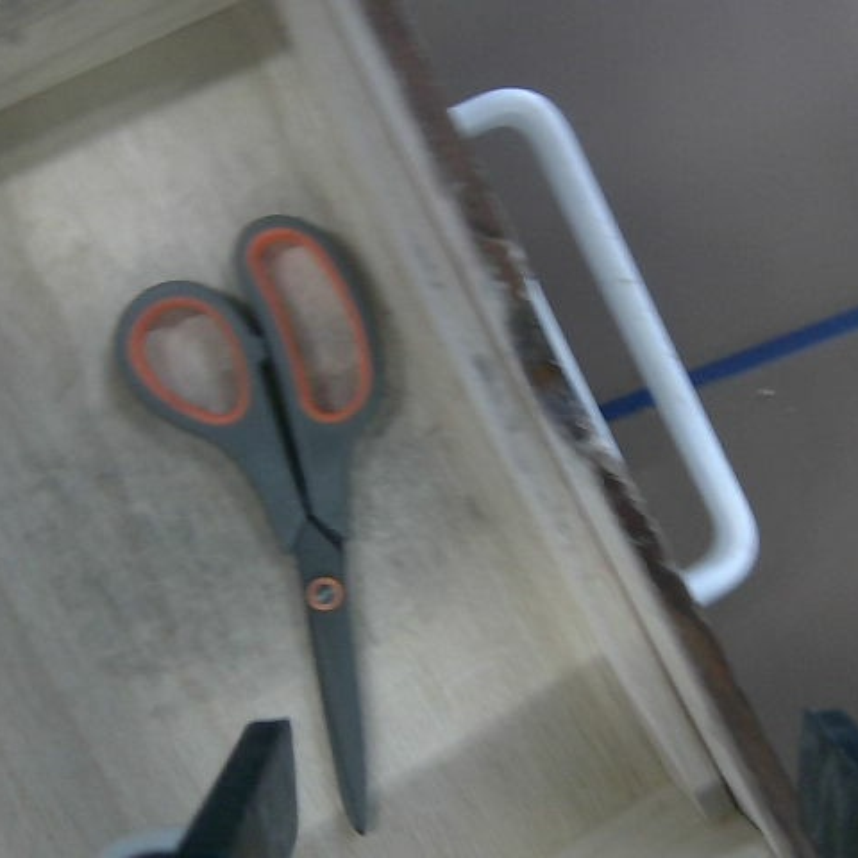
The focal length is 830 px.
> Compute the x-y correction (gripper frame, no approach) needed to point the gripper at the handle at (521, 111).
left by 0.1 cm and up by 14.1 cm
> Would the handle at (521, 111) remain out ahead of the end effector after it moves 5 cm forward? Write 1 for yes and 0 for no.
1
